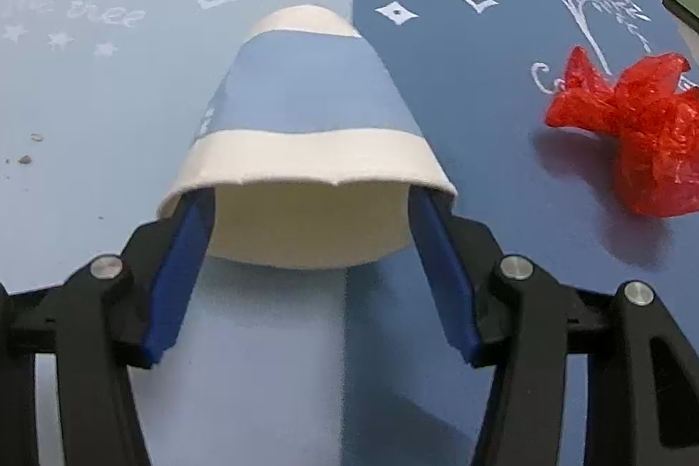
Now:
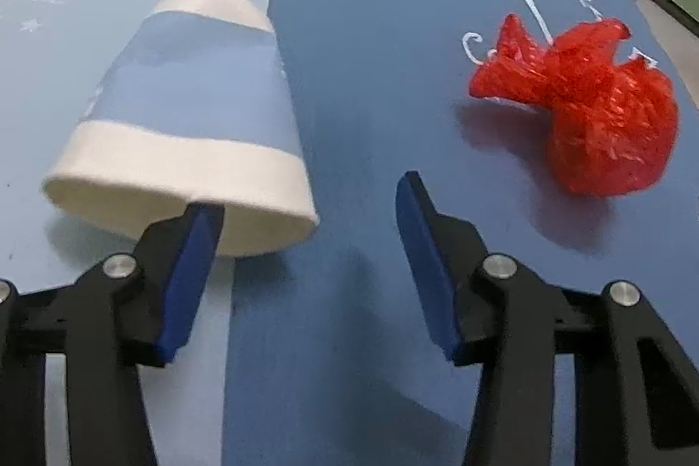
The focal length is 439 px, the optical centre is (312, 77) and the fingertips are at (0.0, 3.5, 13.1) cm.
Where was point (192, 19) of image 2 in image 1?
[299, 36]
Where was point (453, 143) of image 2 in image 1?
[532, 171]
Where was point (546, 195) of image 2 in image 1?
[613, 218]
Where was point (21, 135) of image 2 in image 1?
[110, 165]
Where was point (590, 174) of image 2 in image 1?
[656, 197]
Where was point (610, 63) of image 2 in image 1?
[672, 95]
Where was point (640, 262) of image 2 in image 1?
[691, 278]
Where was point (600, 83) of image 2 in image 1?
[665, 113]
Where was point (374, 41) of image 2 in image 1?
[454, 72]
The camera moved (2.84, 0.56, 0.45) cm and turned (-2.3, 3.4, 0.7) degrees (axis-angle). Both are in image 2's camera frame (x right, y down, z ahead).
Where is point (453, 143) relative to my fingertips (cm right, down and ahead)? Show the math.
Same point in image 1: (532, 171)
Lens distortion: too large to triangulate
Estimated depth ≈ 17.6 cm
Right of the camera ≈ 5.9 cm
Down from the camera ≈ 2.8 cm
Offset = (right, down, depth) - fingertips = (5.9, 2.8, 17.6) - (0.0, 3.5, 13.1) = (5.9, -0.7, 4.5) cm
Between the fingers? no
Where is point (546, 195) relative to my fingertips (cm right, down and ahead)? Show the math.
Same point in image 1: (613, 218)
Lens distortion: too large to triangulate
Estimated depth ≈ 16.4 cm
Right of the camera ≈ 10.0 cm
Down from the camera ≈ 5.1 cm
Offset = (right, down, depth) - fingertips = (10.0, 5.1, 16.4) - (0.0, 3.5, 13.1) = (10.0, 1.6, 3.3) cm
Between the fingers? no
